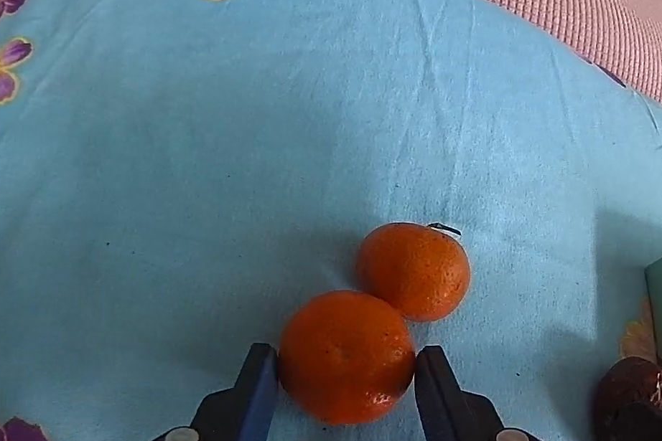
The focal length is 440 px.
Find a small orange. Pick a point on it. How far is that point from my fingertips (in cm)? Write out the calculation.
Where the fingertips would meet: at (340, 355), depth ≈ 13.1 cm
Small orange: at (347, 348), depth ≈ 11.0 cm
Forward = object depth - fingertip depth = 11.0 - 13.1 = -2.1 cm
Right of the fingertips ≈ 0.2 cm
Down from the fingertips ≈ -0.7 cm
Straight-line distance = √(forward² + right² + down²) = √((-2.1)² + 0.2² + (-0.7)²) = 2.2 cm
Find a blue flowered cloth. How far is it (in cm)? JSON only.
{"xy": [76, 160], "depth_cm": 13.5}
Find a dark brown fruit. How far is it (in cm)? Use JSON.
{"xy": [630, 380], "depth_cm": 13.5}
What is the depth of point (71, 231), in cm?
12.5
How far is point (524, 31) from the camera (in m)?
0.237
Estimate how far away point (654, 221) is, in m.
0.202
